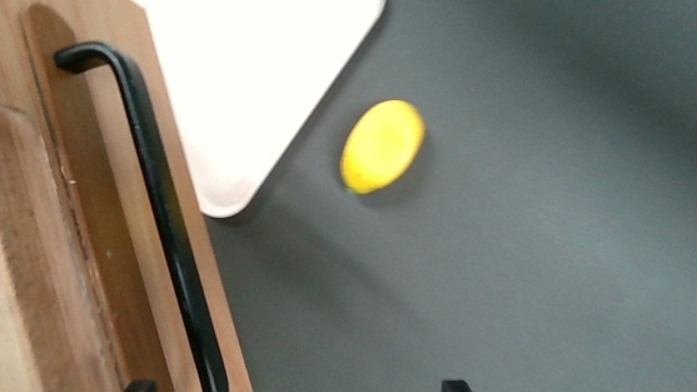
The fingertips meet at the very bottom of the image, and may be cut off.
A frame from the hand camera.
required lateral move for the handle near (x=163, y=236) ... Left
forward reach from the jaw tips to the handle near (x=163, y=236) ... 2.4 cm
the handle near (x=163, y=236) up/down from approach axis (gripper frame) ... Up 4.6 cm
